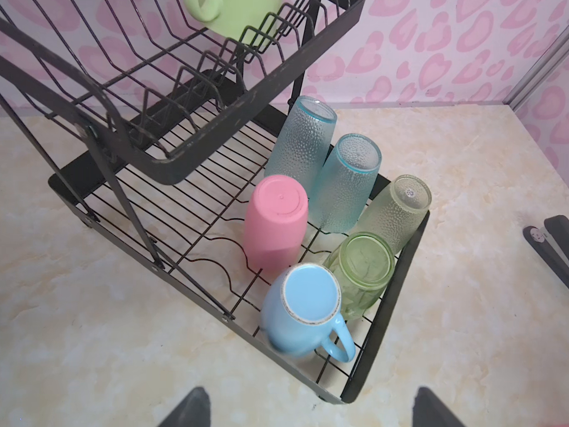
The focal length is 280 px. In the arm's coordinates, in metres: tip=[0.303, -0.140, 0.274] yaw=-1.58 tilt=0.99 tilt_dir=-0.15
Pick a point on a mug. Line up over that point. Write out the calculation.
Mug: pixel (301, 315)
Where the gripper would land: (258, 409)
Gap right in the picture: about 0.024 m
Gap up in the picture: about 0.067 m
Picture right, in the arm's axes = (cos(yaw), sin(yaw)) = (cos(-1.58), sin(-1.58)) = (-0.009, -1.000)
Picture up, in the arm's axes = (-sin(yaw), cos(yaw)) = (1.000, -0.009)
Move = gap right * picture right + gap up * picture up = 0.024 * (-0.009, -1.000) + 0.067 * (1.000, -0.009) = (0.067, -0.025) m
Goal = tip + move = (0.303, -0.140) + (0.067, -0.025) = (0.370, -0.165) m
Length of the move = sqrt(0.067^2 + (-0.025)^2) = 0.072 m
Already lined up (within 0.02 m)? 0.072 >= 0.02, so no
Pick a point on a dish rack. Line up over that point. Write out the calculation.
Dish rack: pixel (165, 175)
Where the gripper would land: (258, 409)
Gap right in the picture: about -0.072 m
Gap up in the picture: about 0.101 m
Picture right, in the arm's axes = (cos(yaw), sin(yaw)) = (cos(-1.58), sin(-1.58)) = (-0.009, -1.000)
Picture up, in the arm's axes = (-sin(yaw), cos(yaw)) = (1.000, -0.009)
Move = gap right * picture right + gap up * picture up = -0.072 * (-0.009, -1.000) + 0.101 * (1.000, -0.009) = (0.102, 0.071) m
Goal = tip + move = (0.303, -0.140) + (0.102, 0.071) = (0.405, -0.069) m
Length of the move = sqrt(0.102^2 + 0.071^2) = 0.124 m
Already lined up (within 0.02 m)? 0.124 >= 0.02, so no
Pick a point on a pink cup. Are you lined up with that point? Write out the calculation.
Pink cup: pixel (276, 220)
Where the gripper would land: (258, 409)
Gap right in the picture: about -0.002 m
Gap up in the picture: about 0.157 m
Picture right, in the arm's axes = (cos(yaw), sin(yaw)) = (cos(-1.58), sin(-1.58)) = (-0.009, -1.000)
Picture up, in the arm's axes = (-sin(yaw), cos(yaw)) = (1.000, -0.009)
Move = gap right * picture right + gap up * picture up = -0.002 * (-0.009, -1.000) + 0.157 * (1.000, -0.009) = (0.157, 0.001) m
Goal = tip + move = (0.303, -0.140) + (0.157, 0.001) = (0.460, -0.139) m
Length of the move = sqrt(0.157^2 + 0.001^2) = 0.157 m
Lined up (within 0.02 m)? 0.157 >= 0.02, so no
